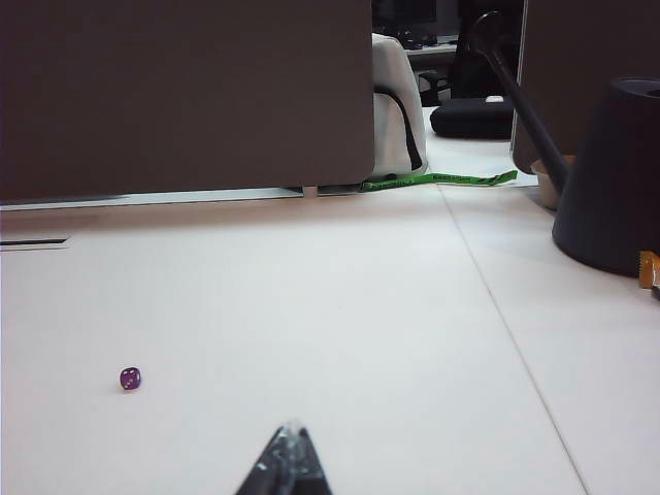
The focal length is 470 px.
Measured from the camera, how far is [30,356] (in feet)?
1.34

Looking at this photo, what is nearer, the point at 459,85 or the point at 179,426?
the point at 179,426

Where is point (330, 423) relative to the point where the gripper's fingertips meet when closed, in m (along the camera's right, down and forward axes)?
(0.005, 0.083, 0.222)

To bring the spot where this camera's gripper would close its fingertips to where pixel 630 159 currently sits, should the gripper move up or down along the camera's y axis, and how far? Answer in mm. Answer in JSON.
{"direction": "up", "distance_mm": 117}

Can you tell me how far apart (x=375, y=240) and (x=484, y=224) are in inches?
5.63

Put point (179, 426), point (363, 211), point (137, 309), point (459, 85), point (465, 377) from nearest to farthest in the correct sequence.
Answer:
point (179, 426) < point (465, 377) < point (137, 309) < point (363, 211) < point (459, 85)

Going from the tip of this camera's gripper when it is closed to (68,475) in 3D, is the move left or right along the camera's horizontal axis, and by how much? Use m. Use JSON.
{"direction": "left", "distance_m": 0.158}

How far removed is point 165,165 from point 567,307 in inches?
22.20

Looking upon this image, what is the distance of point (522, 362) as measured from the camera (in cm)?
36.0

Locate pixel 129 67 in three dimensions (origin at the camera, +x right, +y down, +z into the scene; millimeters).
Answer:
(-279, -241, 636)

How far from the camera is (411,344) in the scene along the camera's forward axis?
388 mm

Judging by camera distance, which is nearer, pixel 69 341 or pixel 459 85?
pixel 69 341

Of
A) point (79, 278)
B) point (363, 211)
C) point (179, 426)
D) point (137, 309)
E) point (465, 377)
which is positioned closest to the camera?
point (179, 426)

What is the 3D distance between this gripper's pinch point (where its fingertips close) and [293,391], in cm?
26.3

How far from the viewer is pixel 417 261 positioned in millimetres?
519

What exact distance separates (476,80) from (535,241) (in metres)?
2.94

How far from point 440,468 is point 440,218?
0.39 meters

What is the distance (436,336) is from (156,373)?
23.1cm

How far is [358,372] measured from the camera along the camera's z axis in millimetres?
361

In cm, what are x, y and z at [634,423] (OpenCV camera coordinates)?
(19.2, 11.4, 30.1)

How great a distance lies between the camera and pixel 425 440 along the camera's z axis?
30.0 cm

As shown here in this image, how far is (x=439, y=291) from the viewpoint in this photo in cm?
46.1

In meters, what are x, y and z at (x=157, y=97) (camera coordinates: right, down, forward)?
(-0.247, -0.206, 0.653)

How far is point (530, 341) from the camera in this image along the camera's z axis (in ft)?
1.26

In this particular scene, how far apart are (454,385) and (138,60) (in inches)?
22.57

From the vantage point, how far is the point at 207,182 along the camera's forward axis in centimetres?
70.8

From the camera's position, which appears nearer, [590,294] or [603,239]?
[590,294]
